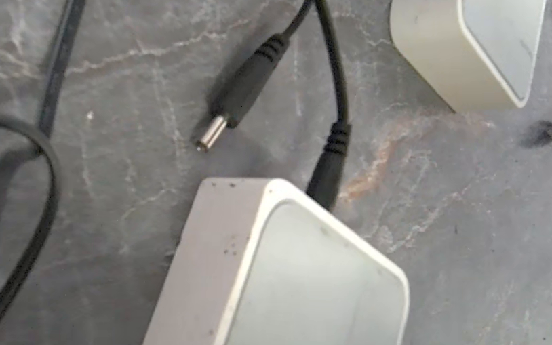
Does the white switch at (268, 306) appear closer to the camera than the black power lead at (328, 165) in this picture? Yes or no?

Yes

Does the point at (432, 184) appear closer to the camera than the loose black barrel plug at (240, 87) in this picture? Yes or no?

No

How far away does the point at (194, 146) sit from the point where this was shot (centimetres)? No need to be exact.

Roughly 11 centimetres

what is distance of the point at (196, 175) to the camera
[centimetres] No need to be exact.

Roughly 11 centimetres

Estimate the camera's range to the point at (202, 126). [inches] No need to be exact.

Roughly 4 inches

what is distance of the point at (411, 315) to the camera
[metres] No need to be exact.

Roughly 0.19 metres

